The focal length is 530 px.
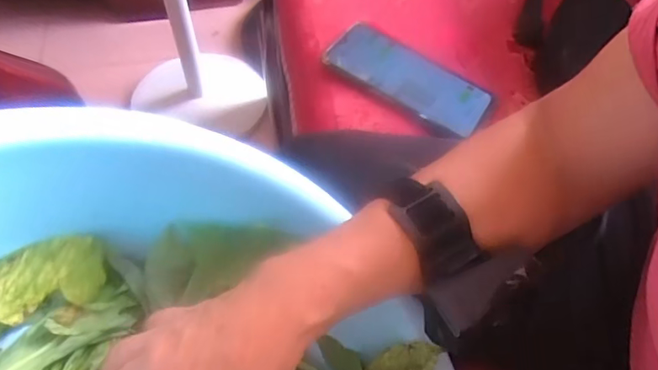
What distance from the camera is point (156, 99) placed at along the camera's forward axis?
1.076 m

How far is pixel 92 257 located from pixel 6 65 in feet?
1.284

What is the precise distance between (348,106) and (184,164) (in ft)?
0.618

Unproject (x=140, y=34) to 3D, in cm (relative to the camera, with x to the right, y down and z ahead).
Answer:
(-40.8, -32.8, 117.2)

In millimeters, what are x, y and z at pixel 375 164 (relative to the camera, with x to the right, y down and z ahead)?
(37, -16, 414)

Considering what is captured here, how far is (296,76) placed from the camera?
543mm

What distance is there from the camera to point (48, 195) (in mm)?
335

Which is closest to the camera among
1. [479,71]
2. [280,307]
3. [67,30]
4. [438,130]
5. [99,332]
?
[280,307]

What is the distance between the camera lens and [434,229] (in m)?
0.290

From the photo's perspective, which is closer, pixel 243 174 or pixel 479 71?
pixel 243 174

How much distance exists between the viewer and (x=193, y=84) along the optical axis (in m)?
1.058

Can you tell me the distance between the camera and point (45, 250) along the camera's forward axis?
1.170 ft

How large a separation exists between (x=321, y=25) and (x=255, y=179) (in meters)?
0.263

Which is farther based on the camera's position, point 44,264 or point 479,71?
point 479,71

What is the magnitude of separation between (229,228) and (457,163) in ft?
0.530

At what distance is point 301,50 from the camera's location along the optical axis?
21.52 inches

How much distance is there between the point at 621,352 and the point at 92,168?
36.7 centimetres

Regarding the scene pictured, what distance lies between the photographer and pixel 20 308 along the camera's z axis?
13.41 inches

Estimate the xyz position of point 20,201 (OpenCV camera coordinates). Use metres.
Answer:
(-0.186, 0.010, 0.332)

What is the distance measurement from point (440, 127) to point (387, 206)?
0.641 ft

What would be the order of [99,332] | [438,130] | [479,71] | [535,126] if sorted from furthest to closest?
[479,71], [438,130], [99,332], [535,126]

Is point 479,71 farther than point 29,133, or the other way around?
point 479,71

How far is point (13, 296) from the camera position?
340 mm
